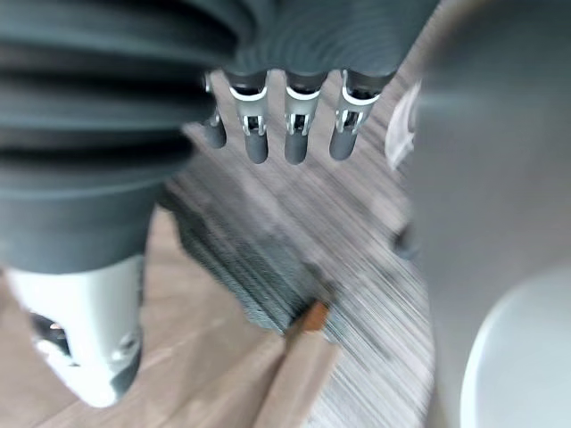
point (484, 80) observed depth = 14.9 cm
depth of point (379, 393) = 64.8 cm
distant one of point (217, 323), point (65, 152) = Point (217, 323)
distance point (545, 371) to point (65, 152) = 15.5 cm
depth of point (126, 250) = 6.5 cm
